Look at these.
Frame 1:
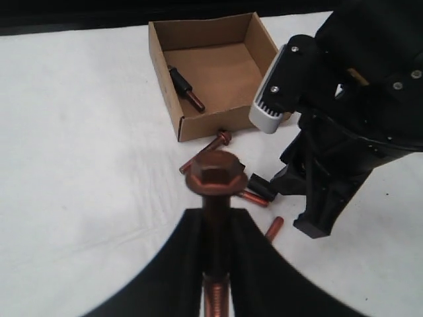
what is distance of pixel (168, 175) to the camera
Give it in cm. Approximately 36.2 cm.
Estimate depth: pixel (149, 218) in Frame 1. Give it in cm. Approximately 33.4 cm.
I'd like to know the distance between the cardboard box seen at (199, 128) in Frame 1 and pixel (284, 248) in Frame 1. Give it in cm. Somewhere around 15.8 cm.
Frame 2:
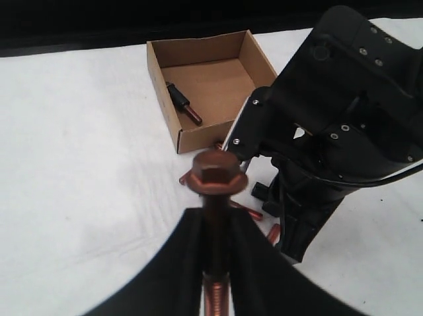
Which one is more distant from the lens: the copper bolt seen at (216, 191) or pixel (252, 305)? the copper bolt seen at (216, 191)
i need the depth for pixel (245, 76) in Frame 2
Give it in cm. About 48.8 cm from the camera.
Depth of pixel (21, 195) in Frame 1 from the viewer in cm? Somewhere near 32.7 cm.
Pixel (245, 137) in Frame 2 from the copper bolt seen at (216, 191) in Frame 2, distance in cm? Close to 14.8 cm.
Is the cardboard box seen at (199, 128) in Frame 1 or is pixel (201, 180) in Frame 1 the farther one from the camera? It would be the cardboard box seen at (199, 128) in Frame 1.
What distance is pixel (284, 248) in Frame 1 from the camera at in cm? Estimated at 33.9 cm.
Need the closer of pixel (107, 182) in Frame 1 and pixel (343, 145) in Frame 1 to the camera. It looks like pixel (343, 145) in Frame 1 is nearer.
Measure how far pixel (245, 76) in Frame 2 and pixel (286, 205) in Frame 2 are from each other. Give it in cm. Best guess: 26.3 cm.
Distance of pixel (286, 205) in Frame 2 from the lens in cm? Maybe 27.4 cm.
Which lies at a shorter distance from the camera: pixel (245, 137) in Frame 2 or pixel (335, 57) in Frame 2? The closer one is pixel (335, 57) in Frame 2.
